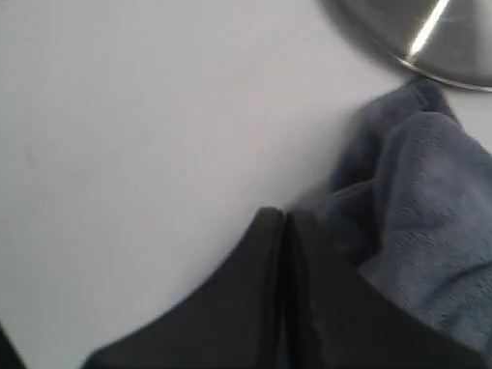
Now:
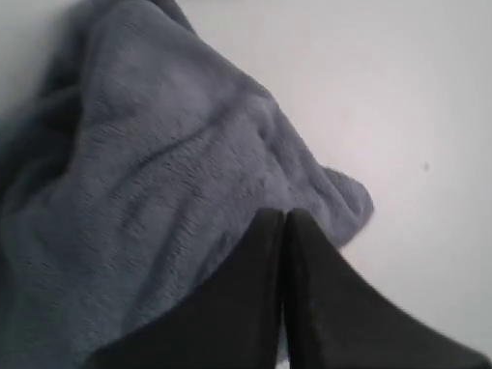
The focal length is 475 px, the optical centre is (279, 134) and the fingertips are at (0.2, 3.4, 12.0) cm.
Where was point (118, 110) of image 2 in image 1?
[427, 219]
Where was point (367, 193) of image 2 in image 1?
out of view
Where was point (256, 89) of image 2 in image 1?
out of view
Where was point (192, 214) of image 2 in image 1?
out of view
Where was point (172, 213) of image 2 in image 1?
[485, 340]
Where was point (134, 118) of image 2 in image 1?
[443, 230]
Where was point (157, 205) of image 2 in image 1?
[470, 326]
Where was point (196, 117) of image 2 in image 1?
out of view
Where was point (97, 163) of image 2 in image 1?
[411, 268]
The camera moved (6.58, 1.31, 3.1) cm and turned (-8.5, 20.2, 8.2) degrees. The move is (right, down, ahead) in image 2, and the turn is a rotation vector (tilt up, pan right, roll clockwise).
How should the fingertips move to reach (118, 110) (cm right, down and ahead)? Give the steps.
Same point in image 1: (427, 219)
Lens distortion: small
Corrected for the turn = (427, 219) rotated by (8.5, -20.2, -8.2) degrees = (259, 136)
Parallax in x = 259 − 118 = 141 px
Pixels from centre = 259 − 279 = -20 px
Depth = (focal length × move right − pixels from centre × move ahead) / parallax = (475 × 6.58 − (-20) × 3.1) / 141 = (3125.5 − (-62)) / 141 = 3187.5 / 141 = 22.6 cm
Right of the camera = (x − centre x) × depth / focal length = (118 − 279) × 22.6 / 475 = -7.7 cm
Down from the camera = (y − centre y) × depth / focal length = (110 − 134) × 22.6 / 475 = -1.1 cm
From the fingertips = (right, down, depth) − fingertips = (-7.7, -1.1, 22.6) − (0.2, 3.4, 12.0) = (-7.9, -4.5, 10.6) cm
Would the fingertips close on that exact spot? no
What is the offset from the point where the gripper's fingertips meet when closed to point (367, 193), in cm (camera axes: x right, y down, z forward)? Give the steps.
Same point in image 1: out of view, so can't triangulate
Depth by eye ≈ 33.4 cm
Right of the camera = (x − centre x) × depth / focal length = (367 − 279) × 33.4 / 475 = 6.2 cm
Down from the camera = (y − centre y) × depth / focal length = (193 − 134) × 33.4 / 475 = 4.1 cm
From the fingertips = (right, down, depth) − fingertips = (6.2, 4.1, 33.4) − (0.2, 3.4, 12.0) = (6.0, 0.7, 21.4) cm
Would the fingertips close on that exact spot? no
